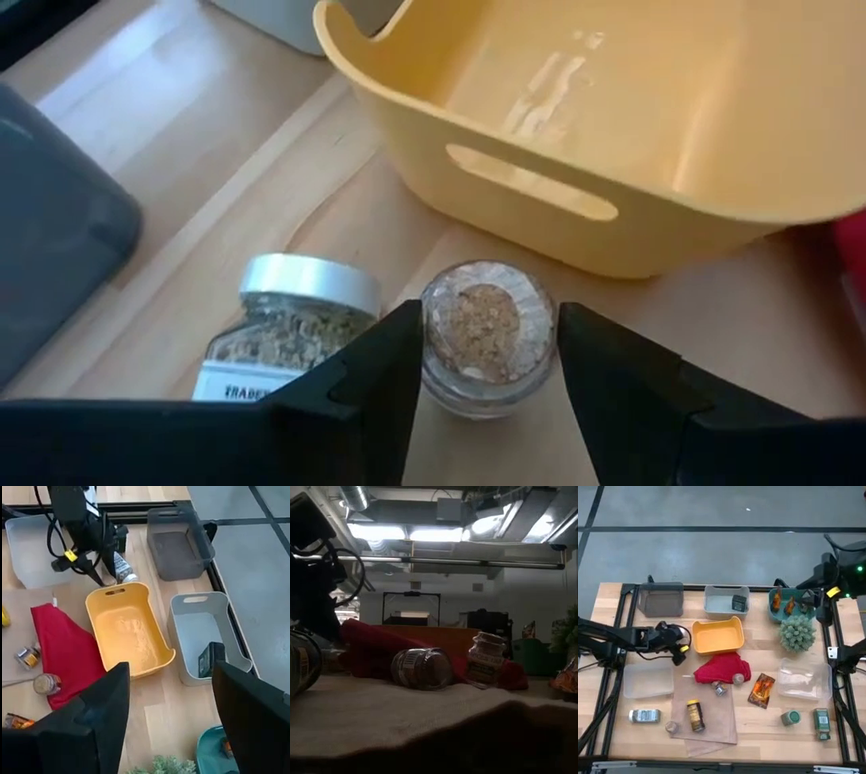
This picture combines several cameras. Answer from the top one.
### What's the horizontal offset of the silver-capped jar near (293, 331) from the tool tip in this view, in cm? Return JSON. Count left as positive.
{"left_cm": 5.0}

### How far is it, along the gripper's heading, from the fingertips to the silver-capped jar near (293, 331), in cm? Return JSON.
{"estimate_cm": 1.0}

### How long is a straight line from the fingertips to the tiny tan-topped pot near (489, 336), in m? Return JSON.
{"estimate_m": 0.010}

